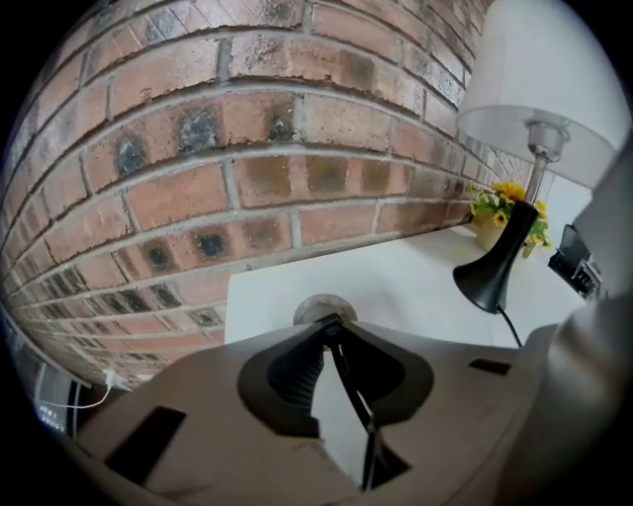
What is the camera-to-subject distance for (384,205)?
208 mm

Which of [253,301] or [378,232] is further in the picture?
[378,232]

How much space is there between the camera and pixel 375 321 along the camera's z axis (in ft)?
0.423

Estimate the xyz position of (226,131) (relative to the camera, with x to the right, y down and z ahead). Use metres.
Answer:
(-0.086, -0.099, 0.093)

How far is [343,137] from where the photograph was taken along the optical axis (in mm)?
135

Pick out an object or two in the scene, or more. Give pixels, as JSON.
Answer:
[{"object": "thin black cord", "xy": [355, 405]}]

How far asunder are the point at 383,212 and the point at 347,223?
6.2 cm

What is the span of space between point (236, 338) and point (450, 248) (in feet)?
1.188

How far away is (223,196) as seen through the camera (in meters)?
0.121

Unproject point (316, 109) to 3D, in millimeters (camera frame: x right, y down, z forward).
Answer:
(-10, -131, 110)

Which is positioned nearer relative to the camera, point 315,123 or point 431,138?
point 315,123

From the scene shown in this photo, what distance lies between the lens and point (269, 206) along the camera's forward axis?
0.146 m

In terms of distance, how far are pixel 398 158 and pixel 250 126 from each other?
0.178m

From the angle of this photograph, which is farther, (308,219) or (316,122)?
(308,219)

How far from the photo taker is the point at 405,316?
5.22 inches

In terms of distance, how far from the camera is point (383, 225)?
230 millimetres

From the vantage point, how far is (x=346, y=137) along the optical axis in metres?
0.136

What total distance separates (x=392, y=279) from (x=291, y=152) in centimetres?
18.1
